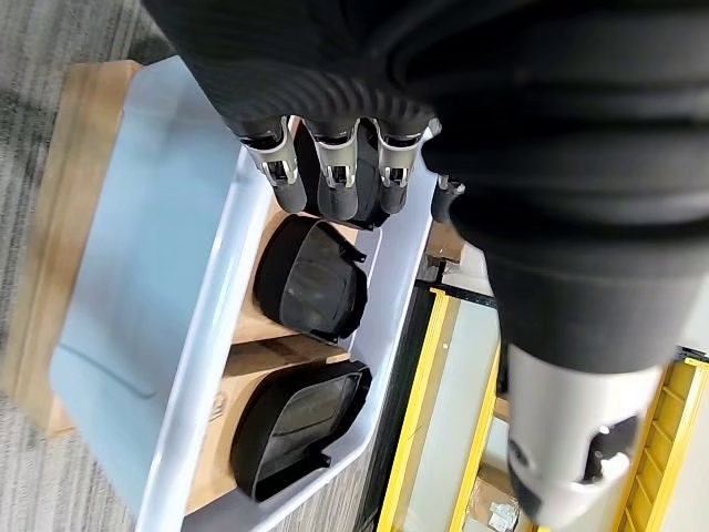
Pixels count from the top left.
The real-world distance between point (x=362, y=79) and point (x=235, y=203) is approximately 20.0 cm.
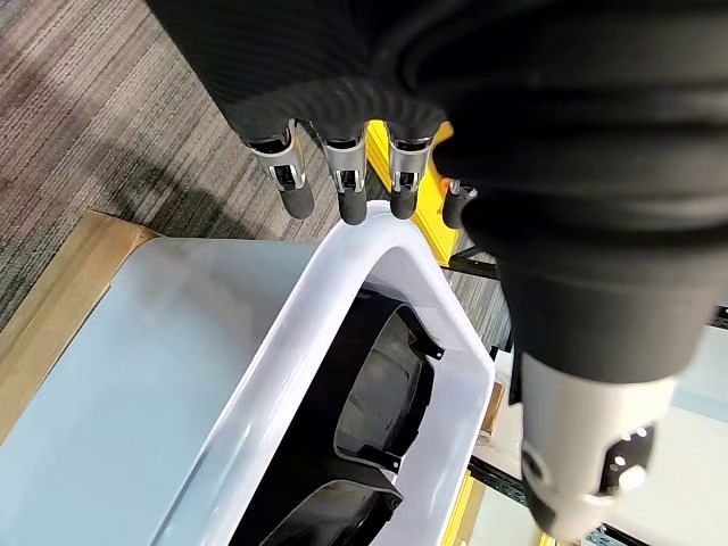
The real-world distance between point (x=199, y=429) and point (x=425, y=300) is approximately 19.4 cm.
